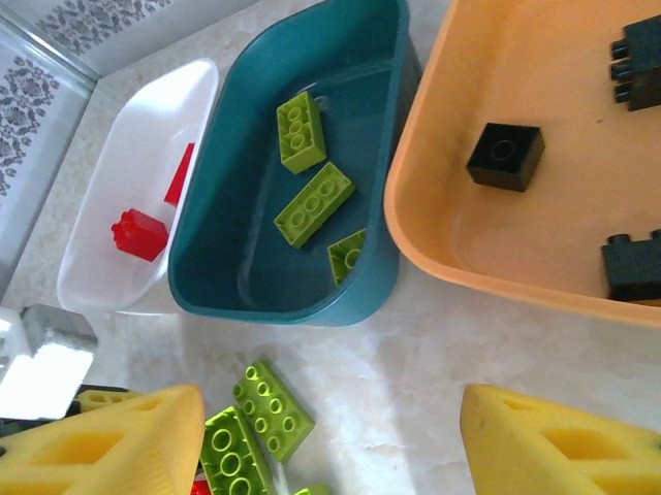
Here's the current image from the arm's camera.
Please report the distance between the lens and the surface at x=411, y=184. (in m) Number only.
0.220
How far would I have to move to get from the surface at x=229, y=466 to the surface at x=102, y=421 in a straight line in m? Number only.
0.215
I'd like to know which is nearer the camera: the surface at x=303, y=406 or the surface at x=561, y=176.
surface at x=561, y=176
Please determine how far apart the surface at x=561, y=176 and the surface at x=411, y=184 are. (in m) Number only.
0.087
